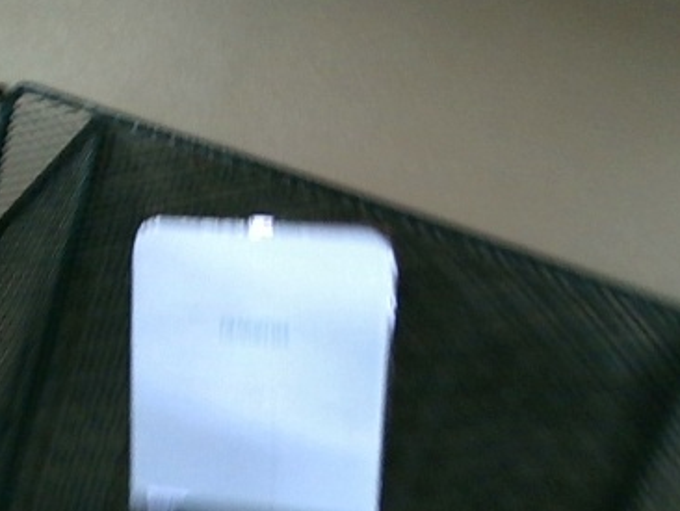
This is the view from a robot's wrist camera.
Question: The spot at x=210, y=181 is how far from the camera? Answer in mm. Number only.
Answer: 281

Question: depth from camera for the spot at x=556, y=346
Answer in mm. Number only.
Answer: 277

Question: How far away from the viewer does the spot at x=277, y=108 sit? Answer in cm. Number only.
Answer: 28.2

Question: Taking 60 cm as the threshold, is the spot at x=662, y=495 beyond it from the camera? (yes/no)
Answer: no

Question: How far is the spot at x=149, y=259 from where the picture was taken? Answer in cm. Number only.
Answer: 23.9

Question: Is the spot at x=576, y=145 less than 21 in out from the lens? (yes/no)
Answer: yes

